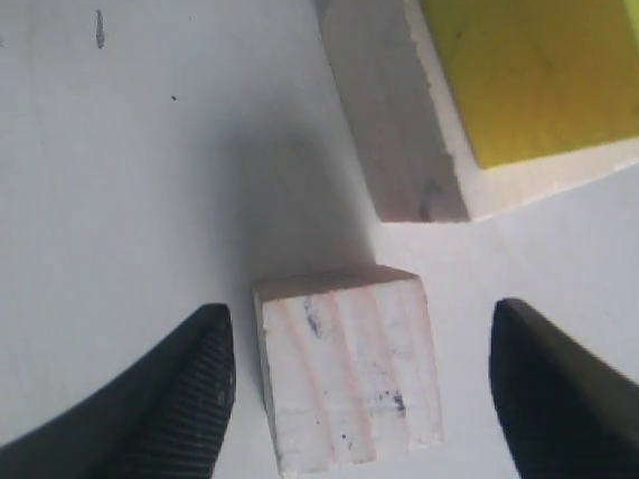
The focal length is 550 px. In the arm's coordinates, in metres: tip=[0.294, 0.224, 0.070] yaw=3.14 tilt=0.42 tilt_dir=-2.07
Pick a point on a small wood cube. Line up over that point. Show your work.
Small wood cube: pixel (351, 394)
Going straight down, the gripper lands at: (336, 313)
Error right in the picture ≈ 0.005 m
Error up in the picture ≈ -0.022 m
Picture right, in the arm's axes = (cos(yaw), sin(yaw)) = (cos(3.14), sin(3.14)) = (-1.000, 0.002)
Picture up, in the arm's axes = (-sin(yaw), cos(yaw)) = (-0.002, -1.000)
Move = error right × picture right + error up × picture up = 0.005 × (-1.000, 0.002) + (-0.022) × (-0.002, -1.000) = (-0.005, 0.022) m
Goal = tip + move = (0.294, 0.224) + (-0.005, 0.022) = (0.289, 0.246) m
Distance to move = √((-0.005)² + 0.022²) = 0.023 m
Lined up before moving (within 0.02 m)? 0.023 ≥ 0.02, so no
